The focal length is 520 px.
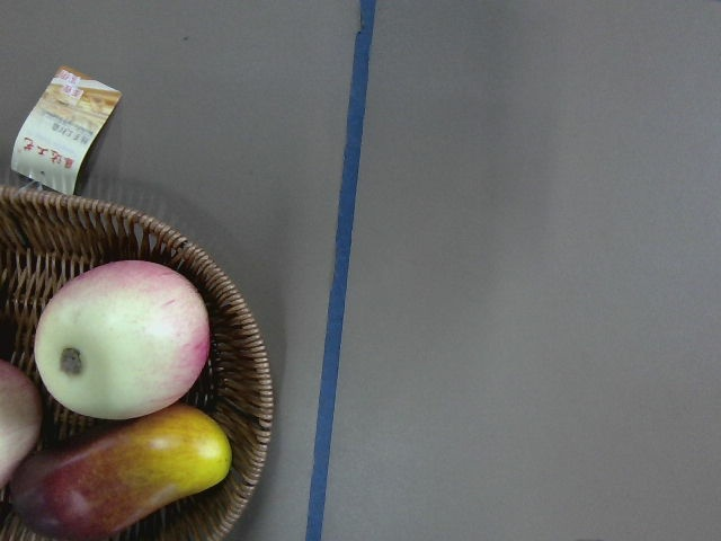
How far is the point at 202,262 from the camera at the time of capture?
28.4cm

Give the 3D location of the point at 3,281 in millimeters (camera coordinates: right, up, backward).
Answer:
(-221, -8, -320)

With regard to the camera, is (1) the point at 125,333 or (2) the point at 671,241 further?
(2) the point at 671,241

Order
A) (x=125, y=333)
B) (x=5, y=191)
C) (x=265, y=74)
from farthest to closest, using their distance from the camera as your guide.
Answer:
(x=265, y=74), (x=5, y=191), (x=125, y=333)

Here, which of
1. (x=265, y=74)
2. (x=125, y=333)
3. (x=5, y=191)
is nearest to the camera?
(x=125, y=333)

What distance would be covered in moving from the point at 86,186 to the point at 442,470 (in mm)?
289

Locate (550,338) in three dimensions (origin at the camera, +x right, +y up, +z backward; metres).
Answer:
(0.119, -0.044, -0.329)

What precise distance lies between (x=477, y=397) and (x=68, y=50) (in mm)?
337

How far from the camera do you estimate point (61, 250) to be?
0.319 metres

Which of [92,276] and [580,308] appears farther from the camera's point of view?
[580,308]

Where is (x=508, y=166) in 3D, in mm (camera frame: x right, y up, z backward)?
(91, 64, -324)

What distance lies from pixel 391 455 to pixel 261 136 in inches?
8.57

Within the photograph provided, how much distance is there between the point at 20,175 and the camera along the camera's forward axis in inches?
12.87

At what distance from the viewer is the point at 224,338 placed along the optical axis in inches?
11.99

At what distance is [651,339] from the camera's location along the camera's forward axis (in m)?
0.328

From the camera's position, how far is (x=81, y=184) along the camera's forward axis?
1.075ft

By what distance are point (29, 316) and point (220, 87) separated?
0.185m

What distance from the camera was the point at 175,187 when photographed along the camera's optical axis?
12.88 inches

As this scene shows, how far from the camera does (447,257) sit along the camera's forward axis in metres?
0.327

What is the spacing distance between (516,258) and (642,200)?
8.6 cm

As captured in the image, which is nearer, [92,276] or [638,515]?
[92,276]

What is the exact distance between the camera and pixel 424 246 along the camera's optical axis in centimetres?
32.7

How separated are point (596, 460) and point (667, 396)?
0.061 m
